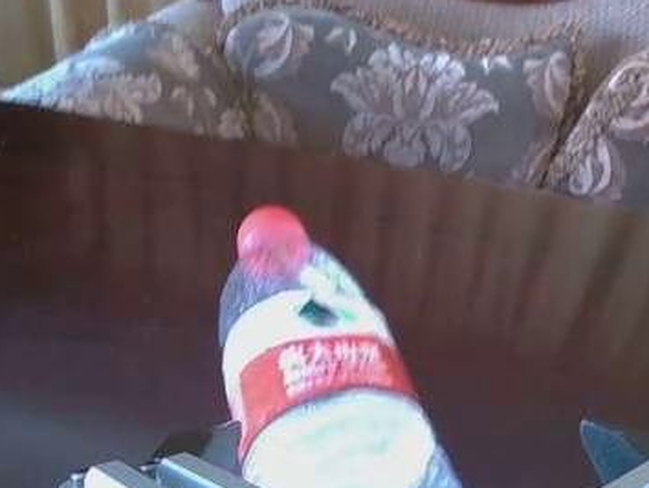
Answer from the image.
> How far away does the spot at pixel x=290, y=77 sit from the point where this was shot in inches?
54.7
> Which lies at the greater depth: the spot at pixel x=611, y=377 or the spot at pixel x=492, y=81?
spot at pixel x=492, y=81
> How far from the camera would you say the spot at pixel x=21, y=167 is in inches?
18.5
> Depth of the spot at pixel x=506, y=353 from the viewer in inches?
13.4
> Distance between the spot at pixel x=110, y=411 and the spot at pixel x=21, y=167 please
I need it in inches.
9.1
